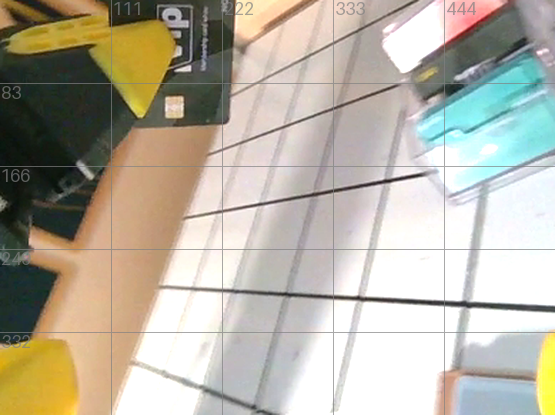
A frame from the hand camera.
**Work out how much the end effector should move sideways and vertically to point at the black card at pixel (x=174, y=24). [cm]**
5.2 to the left; 1.6 up

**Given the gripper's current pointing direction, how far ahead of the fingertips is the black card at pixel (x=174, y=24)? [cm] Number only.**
17.4

